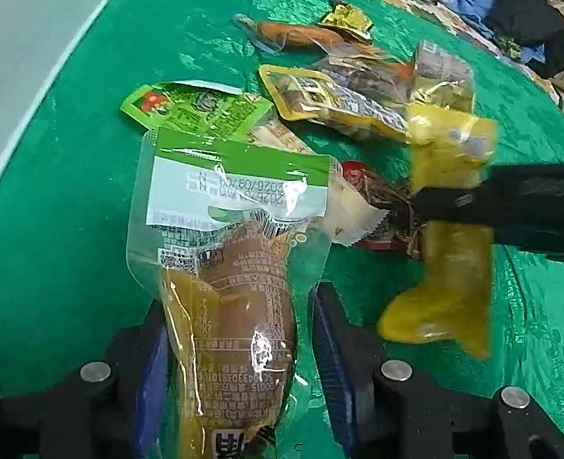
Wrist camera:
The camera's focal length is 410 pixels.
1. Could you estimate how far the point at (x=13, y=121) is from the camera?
Roughly 0.179 meters
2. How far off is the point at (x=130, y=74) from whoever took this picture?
Roughly 0.258 meters
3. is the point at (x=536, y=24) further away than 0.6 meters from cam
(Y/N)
Y
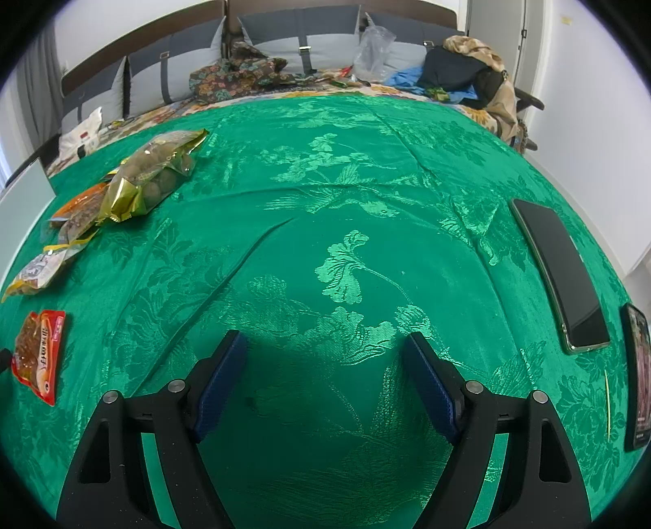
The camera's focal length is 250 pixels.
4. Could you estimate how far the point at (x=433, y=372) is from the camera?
Roughly 0.080 meters
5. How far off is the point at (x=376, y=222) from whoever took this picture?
Roughly 0.173 meters
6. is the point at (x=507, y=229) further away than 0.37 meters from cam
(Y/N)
N
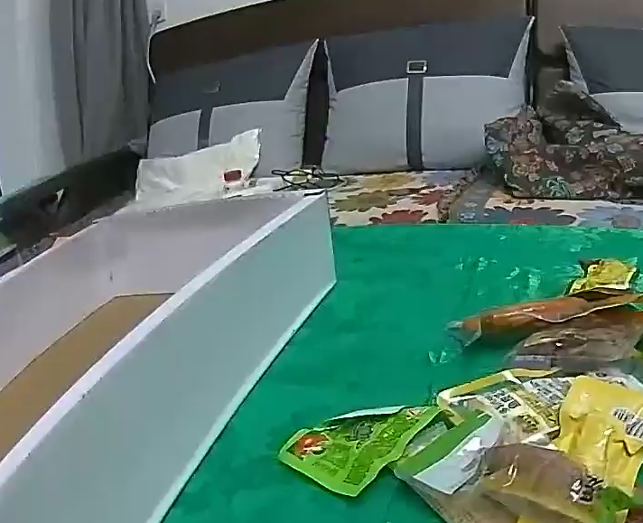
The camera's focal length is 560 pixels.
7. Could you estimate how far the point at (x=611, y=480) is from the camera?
Roughly 0.206 meters
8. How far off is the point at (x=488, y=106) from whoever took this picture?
Roughly 1.355 meters
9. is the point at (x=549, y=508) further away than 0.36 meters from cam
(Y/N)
N
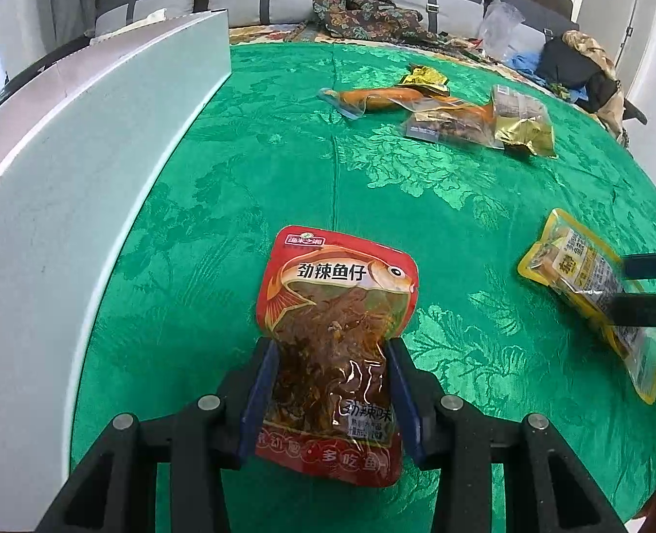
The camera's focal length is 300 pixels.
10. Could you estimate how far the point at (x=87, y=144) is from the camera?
Roughly 0.111 meters
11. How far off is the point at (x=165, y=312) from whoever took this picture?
Roughly 0.139 meters
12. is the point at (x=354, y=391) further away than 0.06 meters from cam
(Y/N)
Y
